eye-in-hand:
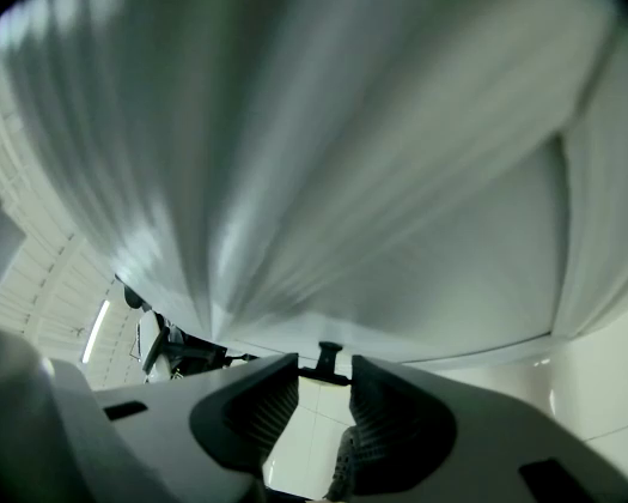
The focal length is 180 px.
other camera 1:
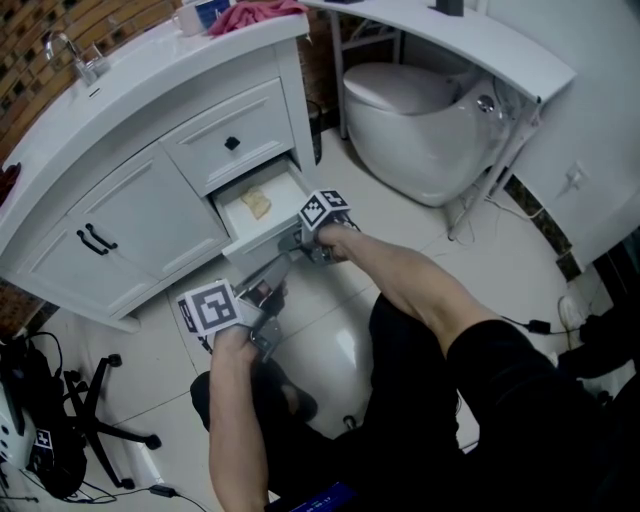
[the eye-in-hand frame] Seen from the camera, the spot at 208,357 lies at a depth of 0.695 m.
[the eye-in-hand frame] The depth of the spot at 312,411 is 0.505 m.
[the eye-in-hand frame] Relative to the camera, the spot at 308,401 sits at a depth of 0.543 m.
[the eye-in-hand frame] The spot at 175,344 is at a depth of 0.641 m.
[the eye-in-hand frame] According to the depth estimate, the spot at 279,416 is 0.072 m from the camera.
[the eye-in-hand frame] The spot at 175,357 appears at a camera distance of 0.634 m.
